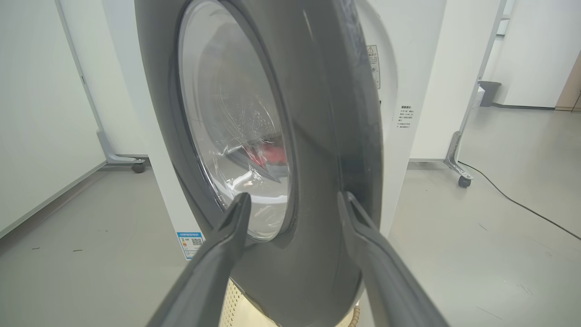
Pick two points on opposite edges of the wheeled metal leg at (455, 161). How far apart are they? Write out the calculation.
True size ≈ 22.4 cm
Edges: (450, 141), (463, 187)
Size in pixels = √((463 − 450)² + (187 − 141)²) = 48 px
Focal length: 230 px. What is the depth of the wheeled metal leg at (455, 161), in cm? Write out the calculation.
Distance from the camera = focal length × true size ÷ size in pixels = 230 × 22.4 ÷ 48 = 107.3 cm
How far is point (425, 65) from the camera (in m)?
0.395
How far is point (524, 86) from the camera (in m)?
2.211
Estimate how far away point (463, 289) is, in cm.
56.7
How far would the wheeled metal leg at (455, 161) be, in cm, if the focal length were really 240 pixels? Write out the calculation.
Distance from the camera = focal length × true size ÷ size in pixels = 240 × 22.4 ÷ 48 = 112.0 cm
